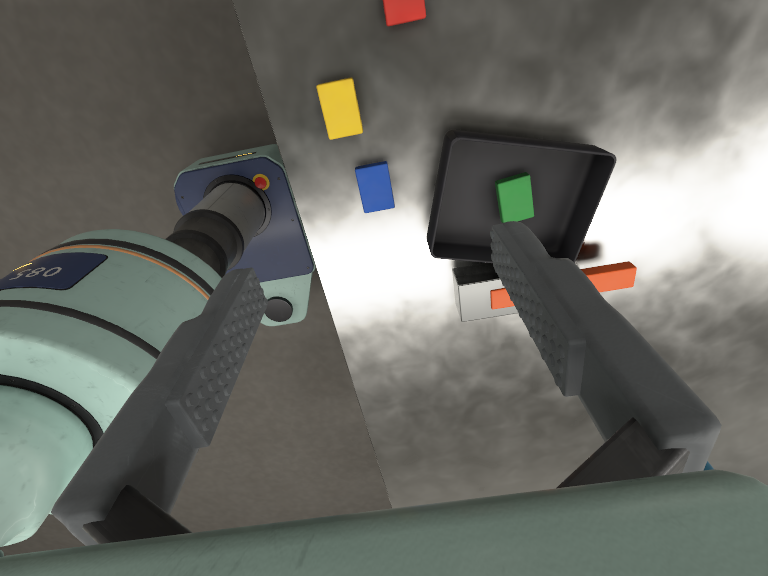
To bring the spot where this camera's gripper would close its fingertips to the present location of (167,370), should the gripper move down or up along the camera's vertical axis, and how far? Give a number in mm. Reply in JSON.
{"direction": "down", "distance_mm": 27}

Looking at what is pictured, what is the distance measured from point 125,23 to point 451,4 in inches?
46.92

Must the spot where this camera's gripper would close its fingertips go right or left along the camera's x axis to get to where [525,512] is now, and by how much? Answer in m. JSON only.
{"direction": "right", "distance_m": 0.017}

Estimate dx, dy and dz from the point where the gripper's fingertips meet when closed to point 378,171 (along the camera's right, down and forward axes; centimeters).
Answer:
(-0.3, -12.5, 30.8)

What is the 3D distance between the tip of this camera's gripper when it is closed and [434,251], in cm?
35.1

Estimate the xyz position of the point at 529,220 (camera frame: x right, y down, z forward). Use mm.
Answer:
(183, -85, 490)

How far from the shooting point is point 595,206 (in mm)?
439

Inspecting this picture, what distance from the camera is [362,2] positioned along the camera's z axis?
371 millimetres

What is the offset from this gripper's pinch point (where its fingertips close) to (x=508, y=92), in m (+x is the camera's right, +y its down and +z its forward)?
(0.136, -0.201, 0.281)

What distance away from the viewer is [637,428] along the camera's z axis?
61 mm

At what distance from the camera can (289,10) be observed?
373mm

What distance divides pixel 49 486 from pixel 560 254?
0.634 m

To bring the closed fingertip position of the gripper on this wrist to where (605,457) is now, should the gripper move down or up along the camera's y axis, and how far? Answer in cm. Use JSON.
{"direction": "down", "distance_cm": 3.3}

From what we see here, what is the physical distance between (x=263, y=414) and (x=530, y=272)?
210.3cm

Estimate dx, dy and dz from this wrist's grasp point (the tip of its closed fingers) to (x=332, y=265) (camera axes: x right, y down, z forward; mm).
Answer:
(-65, -22, 386)

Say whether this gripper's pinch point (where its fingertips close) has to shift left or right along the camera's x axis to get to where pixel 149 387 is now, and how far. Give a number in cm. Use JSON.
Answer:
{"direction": "left", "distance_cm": 4.9}

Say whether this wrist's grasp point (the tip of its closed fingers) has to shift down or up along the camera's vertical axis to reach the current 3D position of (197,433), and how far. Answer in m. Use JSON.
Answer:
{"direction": "down", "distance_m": 0.041}

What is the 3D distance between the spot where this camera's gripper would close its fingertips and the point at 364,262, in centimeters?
38.7

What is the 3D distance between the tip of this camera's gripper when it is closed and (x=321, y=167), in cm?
35.1

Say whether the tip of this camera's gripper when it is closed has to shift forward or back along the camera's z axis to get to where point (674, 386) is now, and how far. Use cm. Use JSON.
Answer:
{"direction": "back", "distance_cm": 7.2}
